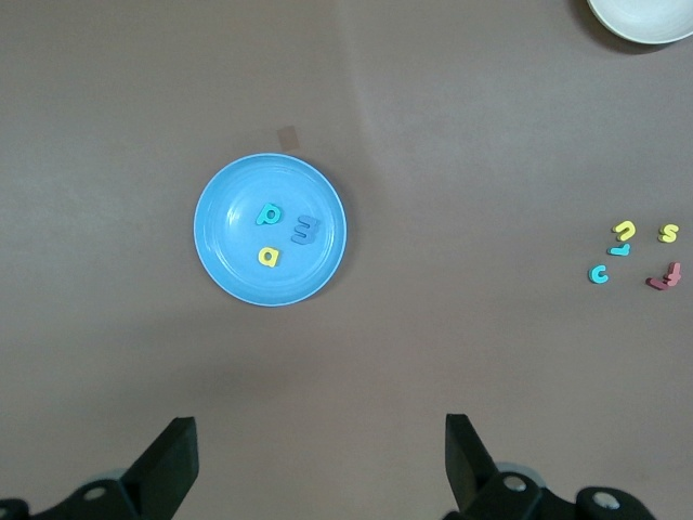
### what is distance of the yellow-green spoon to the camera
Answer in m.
No yellow-green spoon in view, so I can't say.

### Point to the blue plate, then give the depth in m.
<233, 270>, 0.57m

### Depth to pixel <23, 340>, please. Answer in m.
0.58m

